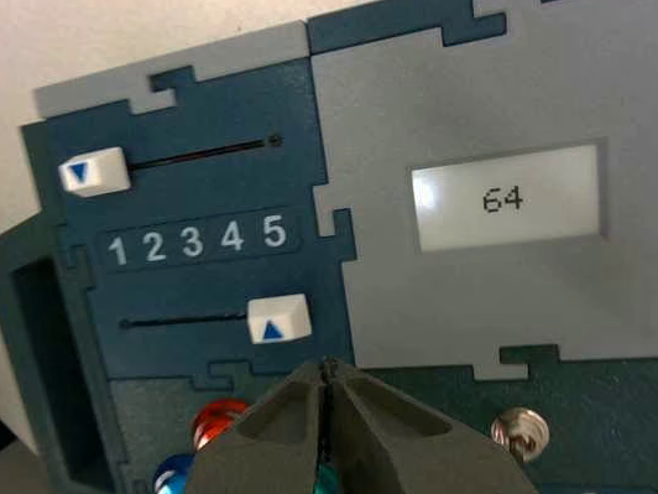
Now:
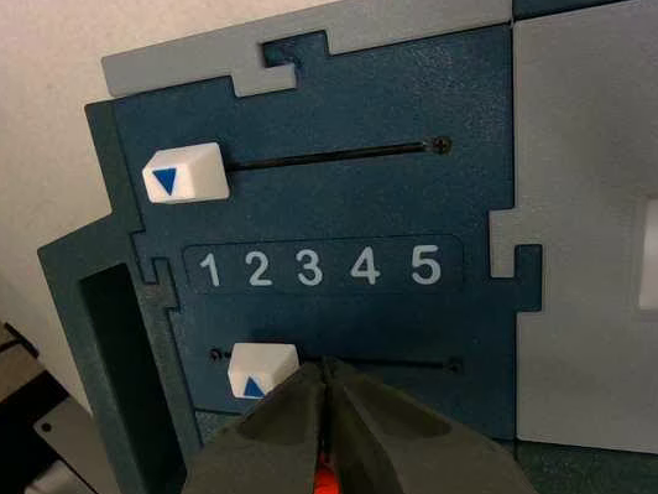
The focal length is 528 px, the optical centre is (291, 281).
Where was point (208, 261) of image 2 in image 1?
[116, 244]
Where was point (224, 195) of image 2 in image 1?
[125, 186]
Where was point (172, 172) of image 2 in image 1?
[83, 166]
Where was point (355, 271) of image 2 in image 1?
[225, 241]
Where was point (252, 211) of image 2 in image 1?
[148, 199]
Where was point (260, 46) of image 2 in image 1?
[149, 77]
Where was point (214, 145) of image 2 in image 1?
[117, 148]
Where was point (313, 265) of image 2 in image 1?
[195, 239]
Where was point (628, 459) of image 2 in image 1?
[434, 373]
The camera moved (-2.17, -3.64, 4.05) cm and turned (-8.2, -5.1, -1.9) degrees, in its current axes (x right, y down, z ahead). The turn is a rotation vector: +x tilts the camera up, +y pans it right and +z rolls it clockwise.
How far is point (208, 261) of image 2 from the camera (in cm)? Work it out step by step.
Same point in image 1: (116, 244)
Lens distortion: small
With the camera's turn undone = (116, 244) rotated by (8.2, 5.1, 1.9) degrees = (166, 164)
Shift in y = 164 − 261 = -97 px
Pixels from centre = 164 − 281 = -117 px
Depth = (focal length × move down − pixels from centre × move ahead) ÷ shift = (528 × (-3.64) − (-117) × 4.05) ÷ (-97) = (-1921.92 − (-473.85)) ÷ (-97) = -1448.07 ÷ (-97) = 14.9 cm
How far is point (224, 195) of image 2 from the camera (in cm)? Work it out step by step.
Same point in image 1: (125, 186)
Lens distortion: small
With the camera's turn undone = (125, 186) rotated by (8.2, 5.1, 1.9) degrees = (175, 104)
Shift in y = 104 − 195 = -91 px
Pixels from centre = 104 − 281 = -177 px
Depth = (focal length × move down − pixels from centre × move ahead) ÷ shift = (528 × (-3.64) − (-177) × 4.05) ÷ (-91) = (-1921.92 − (-716.85)) ÷ (-91) = -1205.07 ÷ (-91) = 13.2 cm
